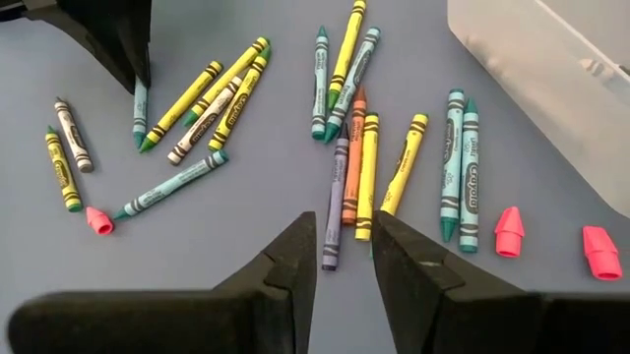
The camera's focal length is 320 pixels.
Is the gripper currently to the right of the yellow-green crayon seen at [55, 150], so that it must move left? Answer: Yes.
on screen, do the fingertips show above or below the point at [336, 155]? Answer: Below.
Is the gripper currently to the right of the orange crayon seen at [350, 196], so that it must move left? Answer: No.
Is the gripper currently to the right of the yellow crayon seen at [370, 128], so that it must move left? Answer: No.
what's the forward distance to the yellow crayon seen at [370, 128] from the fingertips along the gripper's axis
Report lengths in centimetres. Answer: 10.0
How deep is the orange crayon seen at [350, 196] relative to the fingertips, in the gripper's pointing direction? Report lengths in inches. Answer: 2.9
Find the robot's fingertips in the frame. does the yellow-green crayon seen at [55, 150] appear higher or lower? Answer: Higher.
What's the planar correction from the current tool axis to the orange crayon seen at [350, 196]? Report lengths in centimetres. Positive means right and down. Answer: 1.0, 2.1
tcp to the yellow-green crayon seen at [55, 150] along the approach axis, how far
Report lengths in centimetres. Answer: 14.8
